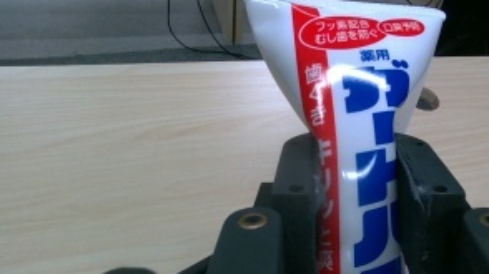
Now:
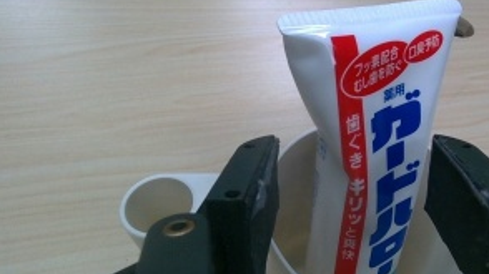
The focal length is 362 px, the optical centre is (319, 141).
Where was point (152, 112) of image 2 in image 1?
[143, 200]
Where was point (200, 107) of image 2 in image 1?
[187, 194]
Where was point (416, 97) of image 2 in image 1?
moved
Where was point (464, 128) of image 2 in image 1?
hidden
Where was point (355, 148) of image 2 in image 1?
moved
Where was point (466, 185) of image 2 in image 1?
on the gripper
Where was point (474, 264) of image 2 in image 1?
on the gripper
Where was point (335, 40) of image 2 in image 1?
moved
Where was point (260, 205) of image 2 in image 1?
on the gripper
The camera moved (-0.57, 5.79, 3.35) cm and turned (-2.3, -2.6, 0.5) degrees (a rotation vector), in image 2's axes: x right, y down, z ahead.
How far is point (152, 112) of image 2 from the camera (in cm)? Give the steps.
Same point in image 1: (143, 200)
Lens distortion: small
Corrected for the turn = (143, 200) rotated by (2.3, 2.6, -0.5) degrees = (164, 186)
Shift in y = 186 - 112 = 74 px
Pixels from centre = 186 - 141 = 45 px
Depth = (focal length * move down - pixels from centre * move ahead) / shift = (362 * 5.79 - 45 * 3.35) / 74 = (2095.98 - 150.75) / 74 = 1945.23 / 74 = 26.3 cm
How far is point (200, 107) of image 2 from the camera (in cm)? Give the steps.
Same point in image 1: (187, 194)
Lens distortion: small
Corrected for the turn = (187, 194) rotated by (2.3, 2.6, -0.5) degrees = (206, 180)
Shift in y = 180 - 107 = 73 px
Pixels from centre = 180 - 141 = 39 px
Depth = (focal length * move down - pixels from centre * move ahead) / shift = (362 * 5.79 - 39 * 3.35) / 73 = (2095.98 - 130.65) / 73 = 1965.33 / 73 = 26.9 cm
